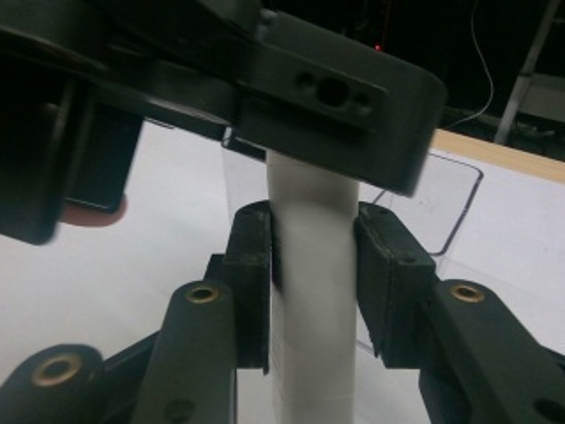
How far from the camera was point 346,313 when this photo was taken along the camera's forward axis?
0.375ft

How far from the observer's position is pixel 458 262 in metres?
0.288

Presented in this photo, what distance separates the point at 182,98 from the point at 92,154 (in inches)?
2.02

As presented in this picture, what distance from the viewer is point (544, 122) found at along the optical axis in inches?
69.33

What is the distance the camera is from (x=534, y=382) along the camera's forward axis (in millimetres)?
61

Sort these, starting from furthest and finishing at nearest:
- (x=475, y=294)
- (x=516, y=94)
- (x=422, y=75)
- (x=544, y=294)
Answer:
(x=516, y=94) → (x=544, y=294) → (x=475, y=294) → (x=422, y=75)

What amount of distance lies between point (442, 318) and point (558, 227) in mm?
309

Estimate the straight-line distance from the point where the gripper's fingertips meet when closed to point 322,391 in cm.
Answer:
4.7

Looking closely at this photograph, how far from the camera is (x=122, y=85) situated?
0.152 feet

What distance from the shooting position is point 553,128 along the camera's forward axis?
1.738 metres

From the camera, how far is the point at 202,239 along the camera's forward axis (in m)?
0.304

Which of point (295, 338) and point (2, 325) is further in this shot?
point (2, 325)

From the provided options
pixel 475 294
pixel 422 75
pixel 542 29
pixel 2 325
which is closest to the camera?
pixel 422 75

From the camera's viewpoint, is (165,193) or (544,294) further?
(165,193)

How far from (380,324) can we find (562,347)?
20.4 centimetres

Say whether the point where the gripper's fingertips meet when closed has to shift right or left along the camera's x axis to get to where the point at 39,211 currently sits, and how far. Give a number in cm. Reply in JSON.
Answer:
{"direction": "left", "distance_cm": 4.4}

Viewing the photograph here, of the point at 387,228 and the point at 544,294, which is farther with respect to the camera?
the point at 544,294

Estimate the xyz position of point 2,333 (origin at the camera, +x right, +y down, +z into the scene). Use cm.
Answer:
(-17.3, 7.5, 23.1)

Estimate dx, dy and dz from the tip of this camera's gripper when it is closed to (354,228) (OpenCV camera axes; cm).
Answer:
(1.4, -0.3, 0.2)

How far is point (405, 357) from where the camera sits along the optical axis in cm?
9.7

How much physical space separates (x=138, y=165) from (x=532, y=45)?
5.005 feet

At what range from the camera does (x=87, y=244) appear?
297 millimetres

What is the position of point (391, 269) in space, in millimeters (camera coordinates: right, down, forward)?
(26, 14, 91)

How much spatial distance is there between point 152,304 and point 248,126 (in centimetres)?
22.5

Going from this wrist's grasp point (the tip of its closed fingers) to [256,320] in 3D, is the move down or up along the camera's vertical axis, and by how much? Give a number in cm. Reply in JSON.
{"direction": "down", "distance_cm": 1.8}

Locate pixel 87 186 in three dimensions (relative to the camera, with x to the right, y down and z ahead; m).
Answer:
(-0.046, -0.006, 0.088)

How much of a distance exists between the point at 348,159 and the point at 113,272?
0.849 feet
